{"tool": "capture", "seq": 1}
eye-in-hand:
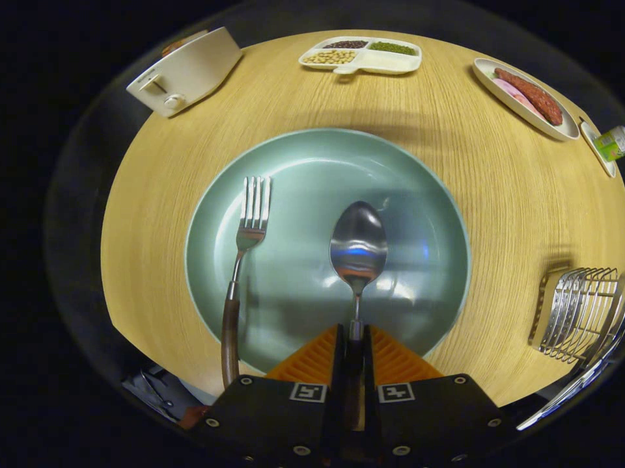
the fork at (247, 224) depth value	17.3 cm
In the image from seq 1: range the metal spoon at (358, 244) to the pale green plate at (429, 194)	6.5 cm
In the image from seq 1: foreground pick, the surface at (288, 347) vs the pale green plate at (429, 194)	The pale green plate at (429, 194)
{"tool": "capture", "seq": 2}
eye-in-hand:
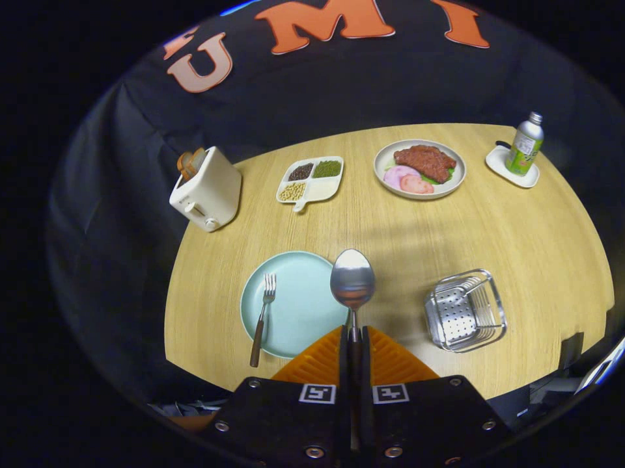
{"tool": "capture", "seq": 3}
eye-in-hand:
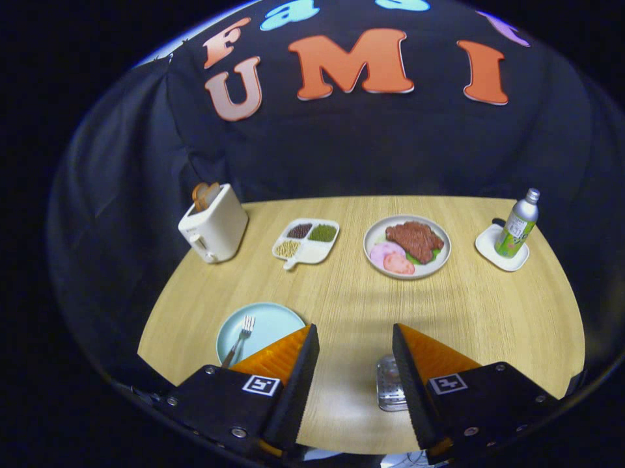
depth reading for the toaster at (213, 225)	51.8 cm
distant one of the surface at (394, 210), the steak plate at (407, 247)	The surface at (394, 210)
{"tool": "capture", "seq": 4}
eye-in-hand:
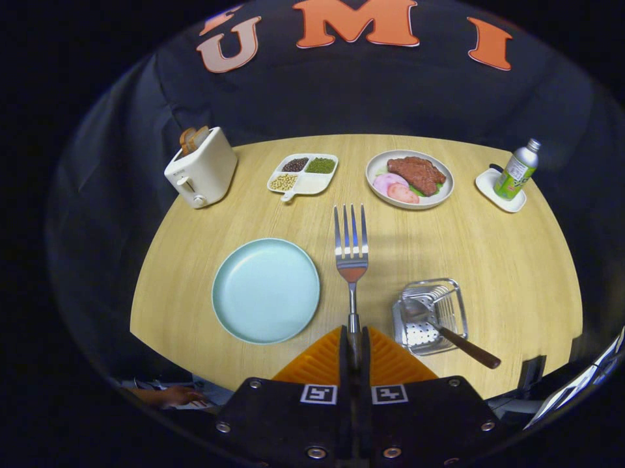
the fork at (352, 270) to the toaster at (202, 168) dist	46.3 cm
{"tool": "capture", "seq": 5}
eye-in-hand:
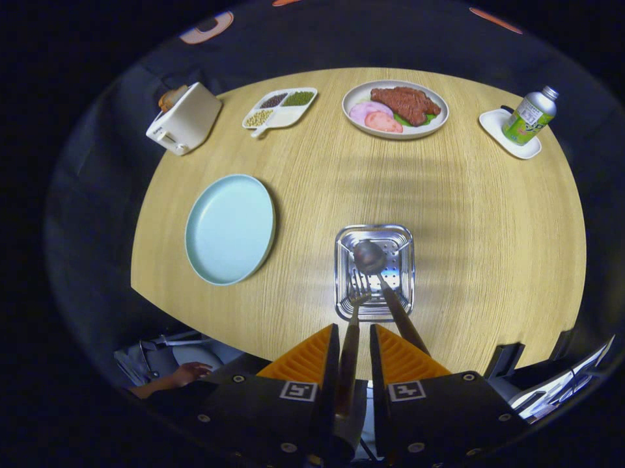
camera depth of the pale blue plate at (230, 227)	37.2 cm
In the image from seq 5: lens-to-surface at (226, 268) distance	35.8 cm
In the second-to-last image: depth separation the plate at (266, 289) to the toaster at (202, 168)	7.6 cm
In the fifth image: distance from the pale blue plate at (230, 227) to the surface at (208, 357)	79.1 cm
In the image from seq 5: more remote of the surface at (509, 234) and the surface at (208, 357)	The surface at (208, 357)
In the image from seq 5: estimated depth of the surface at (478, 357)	19.8 cm
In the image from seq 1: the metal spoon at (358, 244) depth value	14.0 cm
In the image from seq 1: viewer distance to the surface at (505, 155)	13.5 cm
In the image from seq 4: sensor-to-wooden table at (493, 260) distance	29.3 cm
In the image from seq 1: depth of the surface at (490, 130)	14.2 cm
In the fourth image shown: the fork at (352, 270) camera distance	15.5 cm
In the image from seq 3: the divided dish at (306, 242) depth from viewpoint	56.5 cm
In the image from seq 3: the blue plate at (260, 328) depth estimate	39.2 cm
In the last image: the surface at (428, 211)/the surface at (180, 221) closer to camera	The surface at (428, 211)
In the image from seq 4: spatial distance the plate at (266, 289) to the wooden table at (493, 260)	43.0 cm
